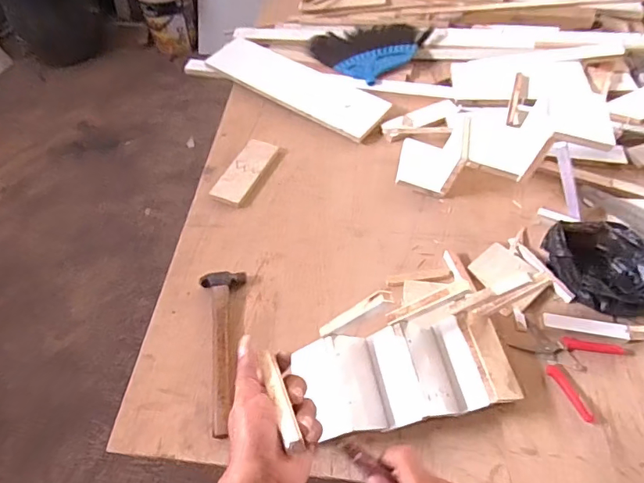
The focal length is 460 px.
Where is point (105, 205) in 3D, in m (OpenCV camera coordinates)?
(-0.888, -0.149, 1.868)

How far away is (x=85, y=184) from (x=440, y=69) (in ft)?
4.875

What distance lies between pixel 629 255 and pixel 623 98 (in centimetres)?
48.9

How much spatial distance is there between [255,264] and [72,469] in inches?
36.40

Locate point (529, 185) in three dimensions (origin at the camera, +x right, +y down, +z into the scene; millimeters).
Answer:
(448, -121, 1018)

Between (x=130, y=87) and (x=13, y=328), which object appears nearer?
(x=13, y=328)

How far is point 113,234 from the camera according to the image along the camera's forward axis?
1761 mm

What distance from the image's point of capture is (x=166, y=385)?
2.576 feet

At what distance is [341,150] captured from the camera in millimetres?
1097

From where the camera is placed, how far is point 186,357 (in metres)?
0.810

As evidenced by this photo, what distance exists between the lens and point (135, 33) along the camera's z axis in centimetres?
245.2

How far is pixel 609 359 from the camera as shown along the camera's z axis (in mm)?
806

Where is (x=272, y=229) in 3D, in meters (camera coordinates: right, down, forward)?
(-0.106, -0.026, 0.978)

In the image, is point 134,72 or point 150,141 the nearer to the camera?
point 150,141

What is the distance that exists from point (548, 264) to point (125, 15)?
248.1 cm

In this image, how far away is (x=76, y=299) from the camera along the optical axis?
161.2 centimetres

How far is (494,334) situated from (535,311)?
105mm

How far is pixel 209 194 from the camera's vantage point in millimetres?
1017

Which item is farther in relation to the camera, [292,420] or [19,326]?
[19,326]

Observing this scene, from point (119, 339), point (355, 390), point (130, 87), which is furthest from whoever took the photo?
point (130, 87)

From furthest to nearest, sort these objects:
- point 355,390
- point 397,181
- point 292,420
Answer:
point 397,181 > point 355,390 > point 292,420

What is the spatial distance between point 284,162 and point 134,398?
593 mm

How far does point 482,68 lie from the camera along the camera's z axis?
1.213 m
